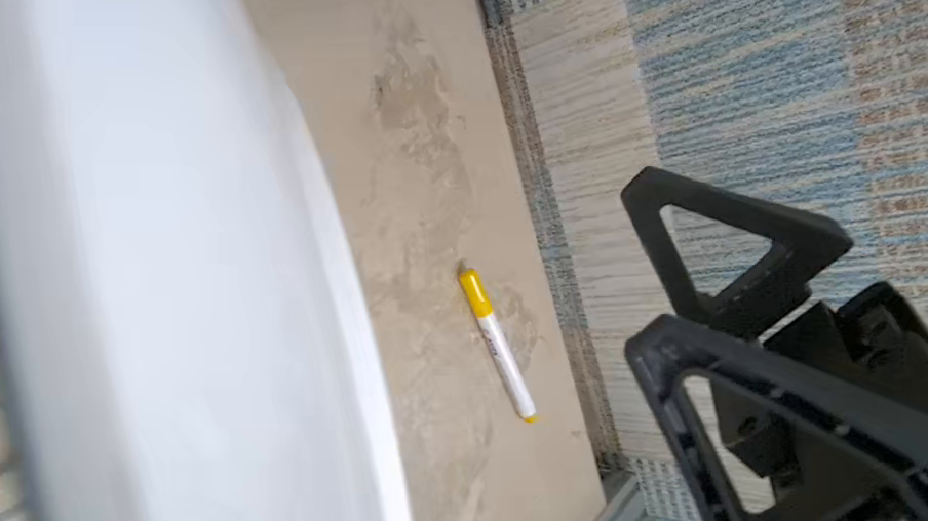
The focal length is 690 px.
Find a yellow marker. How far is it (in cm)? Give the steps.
Location: (471, 281)
Edge pixels: (463, 265), (531, 421)
Size in the image = sqrt((531 - 463)**2 + (421 - 265)**2) = 170 px
Actual size ~ 14.2 cm
Distance = focal length * actual size / size in the image = 690 * 14.2 / 170 = 57.6 cm
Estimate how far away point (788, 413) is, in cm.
16.4
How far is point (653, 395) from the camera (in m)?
0.18
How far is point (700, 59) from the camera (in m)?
0.54
